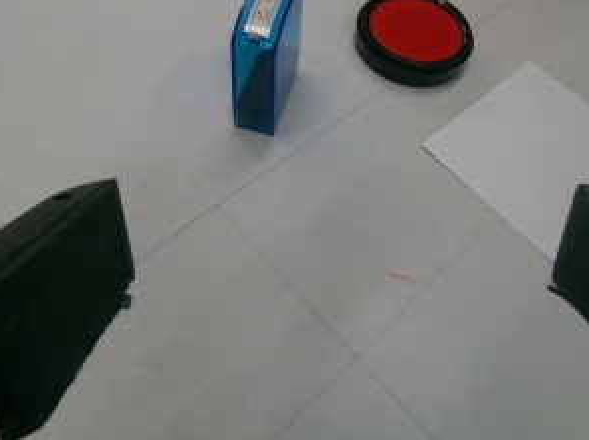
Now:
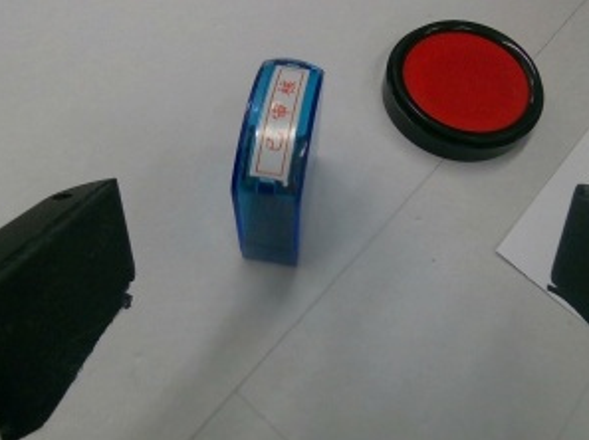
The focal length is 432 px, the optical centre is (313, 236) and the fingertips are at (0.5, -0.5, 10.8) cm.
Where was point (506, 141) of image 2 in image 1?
[441, 70]
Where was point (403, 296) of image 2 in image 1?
[349, 164]
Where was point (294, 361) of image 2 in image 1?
[263, 193]
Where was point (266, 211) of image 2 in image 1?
[253, 64]
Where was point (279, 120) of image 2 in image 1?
[267, 2]
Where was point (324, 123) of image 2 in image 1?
[306, 50]
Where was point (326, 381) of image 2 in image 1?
[284, 208]
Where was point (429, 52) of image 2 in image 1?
[390, 7]
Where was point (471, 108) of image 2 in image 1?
[416, 45]
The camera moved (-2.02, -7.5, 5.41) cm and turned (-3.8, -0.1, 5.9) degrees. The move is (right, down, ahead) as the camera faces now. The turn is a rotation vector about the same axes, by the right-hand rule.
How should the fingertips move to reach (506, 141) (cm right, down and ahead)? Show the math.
Match in image 1: (441, 70)
Lens distortion: small
Without the rotation = (441, 70) rotated by (3.8, 0.1, -5.9) degrees = (426, 23)
Shift in y = 23 − 141 = -118 px
Pixels from centre = 23 − 236 = -213 px
Depth = (focal length × move down − pixels from centre × move ahead) ÷ shift = (432 × (-7.5) − (-213) × 5.41) ÷ (-118) = (-3240 − (-1152.33)) ÷ (-118) = -2087.67 ÷ (-118) = 17.7 cm
Right of the camera = (x − centre x) × depth ÷ focal length = (506 − 313) × 17.7 ÷ 432 = 7.9 cm
Down from the camera = (y − centre y) × depth ÷ focal length = (141 − 236) × 17.7 ÷ 432 = -3.9 cm
Offset = (right, down, depth) − fingertips = (7.9, -3.9, 17.7) − (0.5, -0.5, 10.8) = (7.4, -3.4, 6.9) cm
Between the fingers? no
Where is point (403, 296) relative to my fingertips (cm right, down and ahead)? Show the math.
Match in image 1: (349, 164)
Lens distortion: small
Without the rotation = (349, 164) rotated by (3.8, 0.1, -5.9) degrees = (341, 131)
Shift in y = 131 − 296 = -165 px
Pixels from centre = 131 − 236 = -105 px
Depth = (focal length × move down − pixels from centre × move ahead) ÷ shift = (432 × (-7.5) − (-105) × 5.41) ÷ (-165) = (-3240 − (-568.05)) ÷ (-165) = -2671.95 ÷ (-165) = 16.2 cm
Right of the camera = (x − centre x) × depth ÷ focal length = (403 − 313) × 16.2 ÷ 432 = 3.4 cm
Down from the camera = (y − centre y) × depth ÷ focal length = (296 − 236) × 16.2 ÷ 432 = 2.2 cm
Offset = (right, down, depth) − fingertips = (3.4, 2.2, 16.2) − (0.5, -0.5, 10.8) = (2.9, 2.7, 5.4) cm
Between the fingers? no
